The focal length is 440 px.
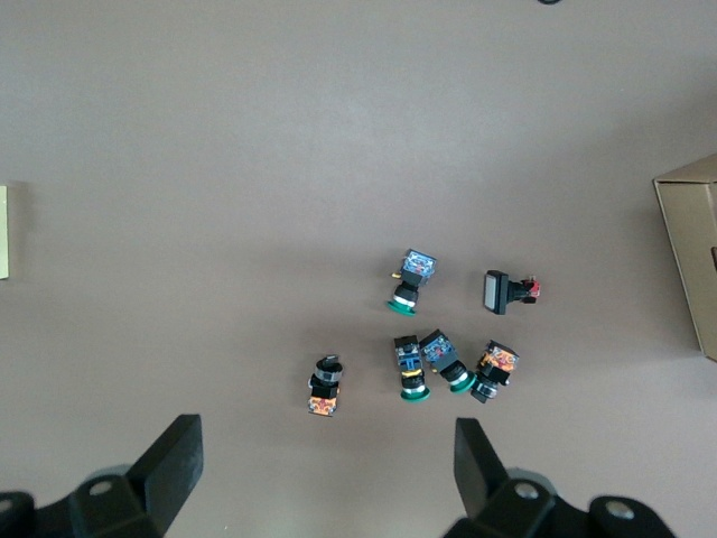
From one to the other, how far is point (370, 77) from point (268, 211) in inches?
8.00

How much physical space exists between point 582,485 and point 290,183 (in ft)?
1.906

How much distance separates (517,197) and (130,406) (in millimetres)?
590

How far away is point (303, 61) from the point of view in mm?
512

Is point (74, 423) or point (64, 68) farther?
point (74, 423)

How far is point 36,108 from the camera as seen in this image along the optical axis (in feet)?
1.731

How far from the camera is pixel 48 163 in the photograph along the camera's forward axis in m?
0.540

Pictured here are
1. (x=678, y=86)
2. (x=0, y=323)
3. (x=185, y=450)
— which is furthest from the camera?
(x=0, y=323)

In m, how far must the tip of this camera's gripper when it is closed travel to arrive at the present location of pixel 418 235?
0.407

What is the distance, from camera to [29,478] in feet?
2.047

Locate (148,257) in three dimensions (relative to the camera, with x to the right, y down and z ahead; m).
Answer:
(-0.276, -0.018, 0.560)

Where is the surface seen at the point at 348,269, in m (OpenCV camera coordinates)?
(-0.016, -0.002, 0.558)

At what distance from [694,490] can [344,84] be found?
2.393 ft

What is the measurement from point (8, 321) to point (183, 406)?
0.260 meters

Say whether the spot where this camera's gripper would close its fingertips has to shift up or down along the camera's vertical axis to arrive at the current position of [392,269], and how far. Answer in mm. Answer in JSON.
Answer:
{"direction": "up", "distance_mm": 61}

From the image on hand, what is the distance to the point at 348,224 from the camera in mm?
547

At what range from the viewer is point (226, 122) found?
52.7cm

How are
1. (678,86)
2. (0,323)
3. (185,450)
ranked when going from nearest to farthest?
(185,450), (678,86), (0,323)

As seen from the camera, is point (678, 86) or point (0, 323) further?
point (0, 323)

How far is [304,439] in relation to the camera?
60.5 centimetres

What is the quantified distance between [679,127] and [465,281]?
0.315m

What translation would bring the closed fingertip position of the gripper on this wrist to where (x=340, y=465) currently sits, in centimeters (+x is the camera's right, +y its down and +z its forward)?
(-1.9, 21.6, 44.8)

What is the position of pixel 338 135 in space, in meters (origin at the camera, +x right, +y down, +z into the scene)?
(-0.027, -0.165, 0.527)

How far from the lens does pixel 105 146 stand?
53.5 centimetres

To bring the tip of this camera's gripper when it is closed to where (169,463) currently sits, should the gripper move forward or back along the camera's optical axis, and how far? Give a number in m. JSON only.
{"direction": "back", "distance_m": 0.040}

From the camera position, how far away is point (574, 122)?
519 millimetres
